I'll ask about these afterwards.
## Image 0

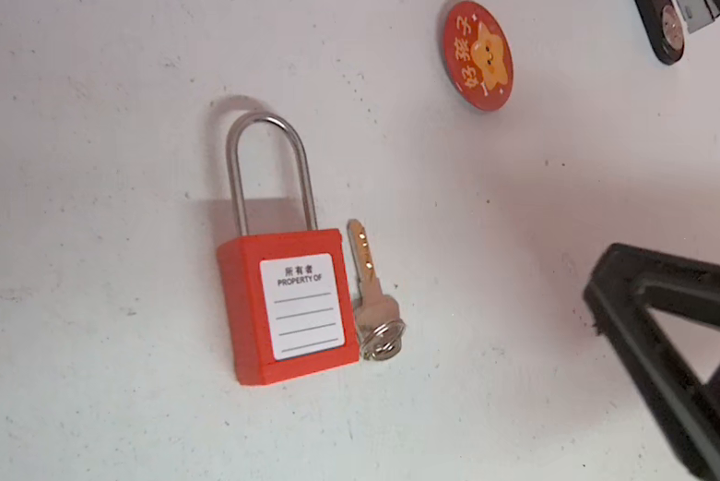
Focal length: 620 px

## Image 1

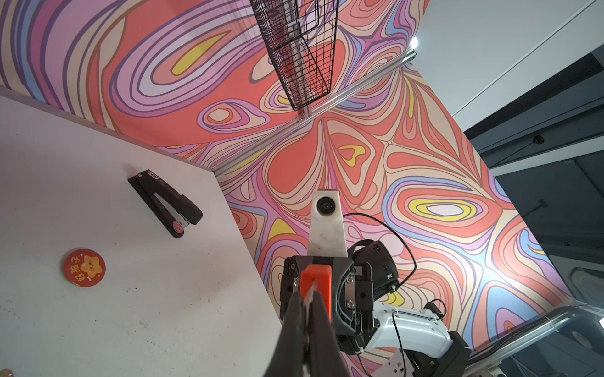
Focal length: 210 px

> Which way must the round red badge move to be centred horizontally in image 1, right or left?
Right
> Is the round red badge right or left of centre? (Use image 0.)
Right
